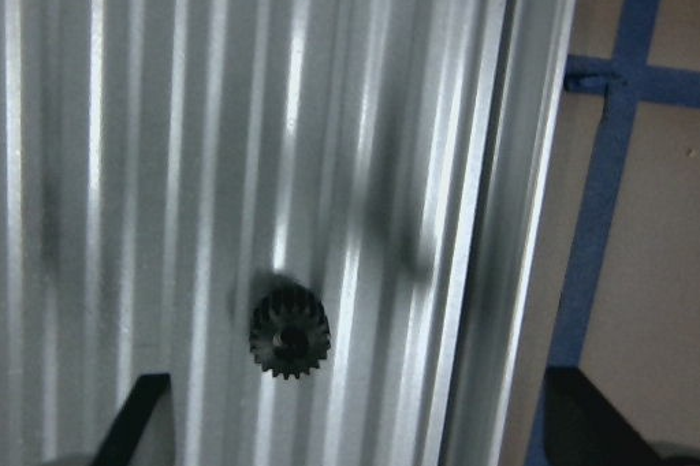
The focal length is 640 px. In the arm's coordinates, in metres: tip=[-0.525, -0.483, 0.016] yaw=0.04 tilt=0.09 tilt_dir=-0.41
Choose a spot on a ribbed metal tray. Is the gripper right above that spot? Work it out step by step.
Ribbed metal tray: at (182, 70)
Spot straight below the gripper: (344, 353)
Offset right in the picture ~ -0.041 m
Offset up in the picture ~ 0.080 m
Picture right, in the arm's axes = (cos(yaw), sin(yaw)) = (cos(0.04), sin(0.04)) = (0.999, 0.040)
Picture up, in the arm's axes = (-sin(yaw), cos(yaw)) = (-0.040, 0.999)
Move = offset right * picture right + offset up * picture up = -0.041 * (0.999, 0.040) + 0.080 * (-0.040, 0.999) = (-0.044, 0.078) m
Target = tip + move = (-0.525, -0.483) + (-0.044, 0.078) = (-0.569, -0.405) m
Distance to move = sqrt((-0.044)**2 + 0.078**2) = 0.090 m
Lined up (within 0.02 m)? 0.090 >= 0.02, so no
